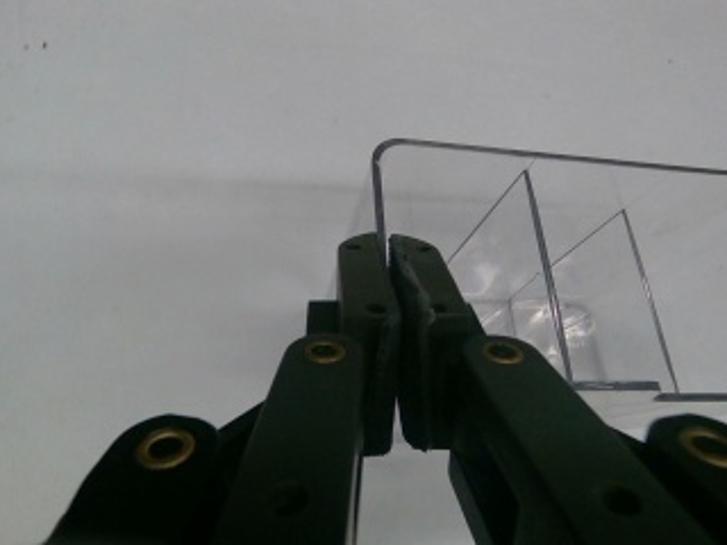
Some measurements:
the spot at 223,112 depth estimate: 0.23 m
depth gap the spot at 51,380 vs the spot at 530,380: 0.11 m
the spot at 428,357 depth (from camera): 0.08 m
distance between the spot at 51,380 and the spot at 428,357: 0.16 m
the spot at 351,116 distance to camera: 0.25 m
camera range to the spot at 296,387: 0.07 m
